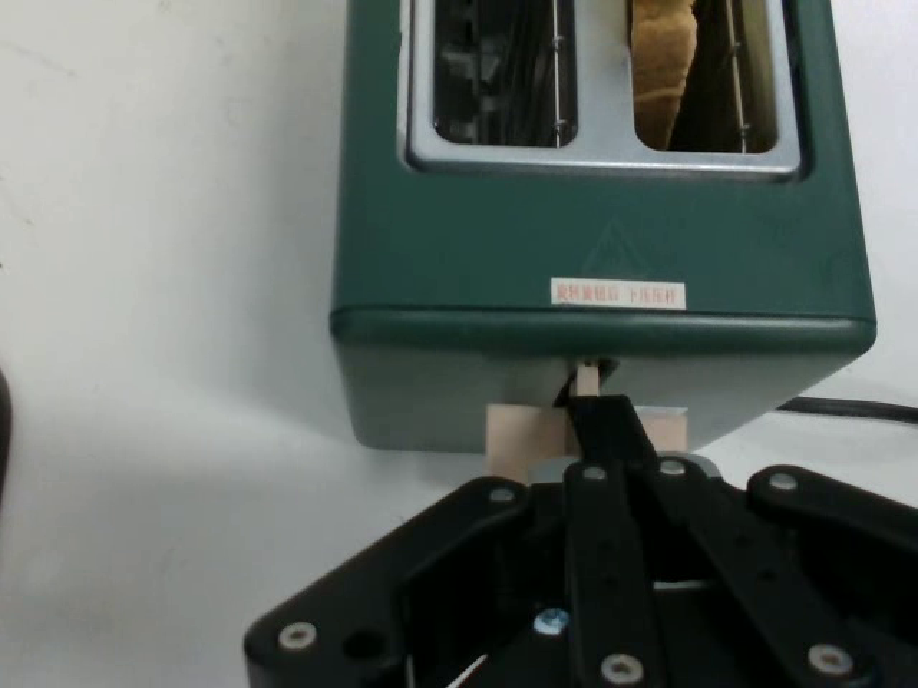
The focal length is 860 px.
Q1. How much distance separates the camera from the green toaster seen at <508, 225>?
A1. Depth: 19.9 centimetres.

